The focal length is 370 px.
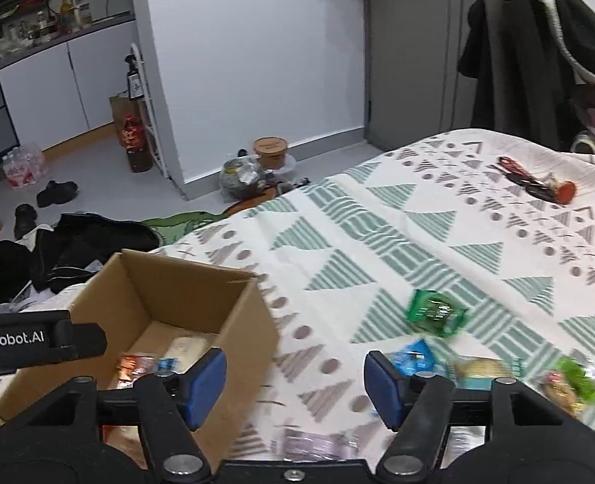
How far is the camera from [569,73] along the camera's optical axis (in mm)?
691

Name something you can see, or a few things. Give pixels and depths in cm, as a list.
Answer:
- green packet [434, 312]: 33.3 cm
- blue packet [414, 360]: 29.6 cm
- pale wrapped pastry [482, 370]: 27.8 cm
- green-wrapped treat [580, 380]: 24.2 cm
- patterned bedspread [434, 247]: 43.8 cm

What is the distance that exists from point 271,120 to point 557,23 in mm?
1163

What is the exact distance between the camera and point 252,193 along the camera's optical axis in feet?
4.634

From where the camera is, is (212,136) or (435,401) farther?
(212,136)

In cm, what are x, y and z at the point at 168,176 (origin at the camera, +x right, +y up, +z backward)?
(-58.9, 30.3, -163.1)

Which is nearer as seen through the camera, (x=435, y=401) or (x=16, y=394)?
(x=435, y=401)

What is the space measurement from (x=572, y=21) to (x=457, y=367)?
2.638ft

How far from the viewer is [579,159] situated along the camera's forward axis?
547 mm

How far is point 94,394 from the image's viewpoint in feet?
0.242

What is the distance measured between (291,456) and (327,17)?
158.8cm

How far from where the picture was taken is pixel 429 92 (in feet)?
4.506

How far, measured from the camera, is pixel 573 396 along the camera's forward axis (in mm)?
238

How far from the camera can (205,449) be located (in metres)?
0.212

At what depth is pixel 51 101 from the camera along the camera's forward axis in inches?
75.05

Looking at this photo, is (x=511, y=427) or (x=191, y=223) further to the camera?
(x=191, y=223)

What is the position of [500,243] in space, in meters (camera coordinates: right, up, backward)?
(0.261, 0.001, -0.432)

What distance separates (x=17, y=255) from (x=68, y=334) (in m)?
1.334
